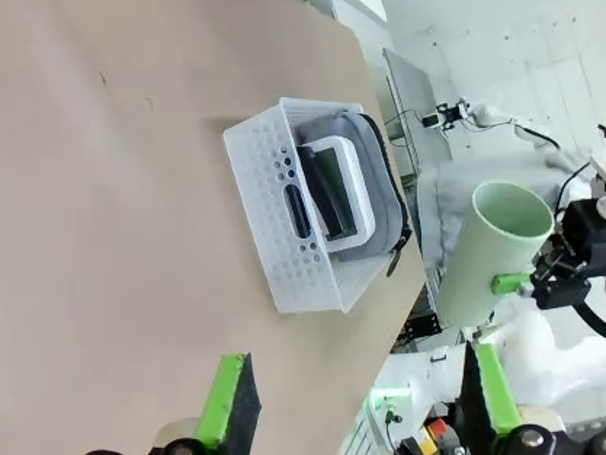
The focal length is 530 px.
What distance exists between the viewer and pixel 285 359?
20.65 inches

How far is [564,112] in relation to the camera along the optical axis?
2787 millimetres

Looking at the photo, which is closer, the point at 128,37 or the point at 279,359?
the point at 128,37

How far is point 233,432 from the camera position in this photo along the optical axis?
0.362 feet

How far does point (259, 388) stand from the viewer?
469 mm

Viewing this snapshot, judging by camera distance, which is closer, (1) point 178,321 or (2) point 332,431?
(1) point 178,321

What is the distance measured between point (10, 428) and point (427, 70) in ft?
10.349

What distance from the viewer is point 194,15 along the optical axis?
1.675 feet

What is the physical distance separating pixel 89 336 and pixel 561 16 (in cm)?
316.3

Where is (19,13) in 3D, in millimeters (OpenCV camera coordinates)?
(-192, -142, 298)

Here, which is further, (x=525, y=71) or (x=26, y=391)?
(x=525, y=71)

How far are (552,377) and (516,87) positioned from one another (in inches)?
95.65

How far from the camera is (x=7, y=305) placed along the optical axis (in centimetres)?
26.0

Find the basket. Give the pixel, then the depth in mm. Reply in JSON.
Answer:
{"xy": [271, 199], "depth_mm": 502}

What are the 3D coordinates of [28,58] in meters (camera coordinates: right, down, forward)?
(-0.181, -0.109, 0.302)

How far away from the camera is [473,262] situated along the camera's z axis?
0.506m

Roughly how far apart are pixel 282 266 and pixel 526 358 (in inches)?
23.59

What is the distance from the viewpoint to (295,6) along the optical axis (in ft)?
2.606
